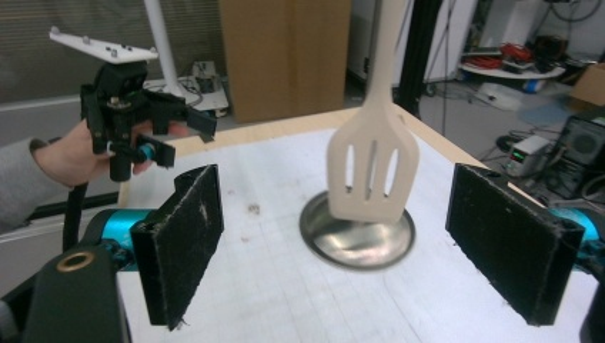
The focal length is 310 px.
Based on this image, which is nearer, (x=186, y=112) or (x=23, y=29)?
(x=186, y=112)

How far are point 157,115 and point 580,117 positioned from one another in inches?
64.31

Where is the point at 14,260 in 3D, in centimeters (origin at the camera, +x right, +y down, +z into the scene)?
(-111.7, 34.9, 119.9)

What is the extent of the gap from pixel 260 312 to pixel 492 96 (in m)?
2.601

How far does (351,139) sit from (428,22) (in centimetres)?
126.7

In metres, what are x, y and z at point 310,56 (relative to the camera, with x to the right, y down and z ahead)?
(0.050, -0.705, 1.909)

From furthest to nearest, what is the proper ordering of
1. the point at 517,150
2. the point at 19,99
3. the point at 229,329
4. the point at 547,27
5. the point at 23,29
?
the point at 547,27, the point at 19,99, the point at 23,29, the point at 517,150, the point at 229,329

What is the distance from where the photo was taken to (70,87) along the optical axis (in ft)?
7.521

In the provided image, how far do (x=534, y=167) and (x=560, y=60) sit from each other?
174.4cm

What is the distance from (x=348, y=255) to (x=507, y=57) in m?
2.824

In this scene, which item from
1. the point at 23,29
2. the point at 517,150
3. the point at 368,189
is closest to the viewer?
the point at 368,189

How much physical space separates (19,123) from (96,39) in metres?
0.762

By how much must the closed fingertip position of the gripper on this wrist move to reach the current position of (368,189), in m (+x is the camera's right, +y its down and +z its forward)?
(0.045, 0.008, 0.140)

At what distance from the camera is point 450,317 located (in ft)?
0.992

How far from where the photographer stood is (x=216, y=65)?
8.003 feet

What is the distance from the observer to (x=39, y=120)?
2.095 metres

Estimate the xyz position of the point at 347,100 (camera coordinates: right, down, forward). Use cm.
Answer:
(33.7, -52.4, 232.0)

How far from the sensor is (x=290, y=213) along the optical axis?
1.389 ft

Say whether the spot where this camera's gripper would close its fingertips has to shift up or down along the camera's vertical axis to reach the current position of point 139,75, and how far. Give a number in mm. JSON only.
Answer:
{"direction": "up", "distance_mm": 110}

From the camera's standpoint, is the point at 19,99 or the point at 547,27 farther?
the point at 547,27

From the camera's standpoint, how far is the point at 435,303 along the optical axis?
31.5 cm

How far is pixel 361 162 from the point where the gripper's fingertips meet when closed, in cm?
13.7

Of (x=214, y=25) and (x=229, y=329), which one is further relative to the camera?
(x=214, y=25)

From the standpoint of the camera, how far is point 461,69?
2.579 m

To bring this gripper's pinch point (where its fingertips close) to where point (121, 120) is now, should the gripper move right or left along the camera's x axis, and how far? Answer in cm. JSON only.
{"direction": "left", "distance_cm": 19.5}

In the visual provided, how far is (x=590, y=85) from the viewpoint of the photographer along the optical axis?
201.9 cm

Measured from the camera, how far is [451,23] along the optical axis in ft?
7.082
